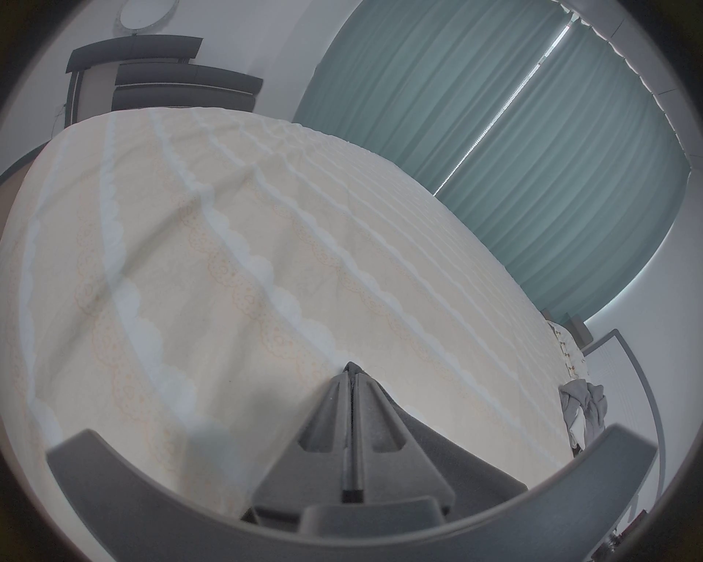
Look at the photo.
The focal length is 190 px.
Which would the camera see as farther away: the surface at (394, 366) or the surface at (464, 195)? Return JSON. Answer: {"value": "surface at (464, 195)"}
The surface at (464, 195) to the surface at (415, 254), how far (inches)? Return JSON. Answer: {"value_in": 52}
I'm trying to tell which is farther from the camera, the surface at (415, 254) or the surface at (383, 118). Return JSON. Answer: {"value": "surface at (383, 118)"}
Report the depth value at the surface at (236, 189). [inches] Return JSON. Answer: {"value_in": 6}
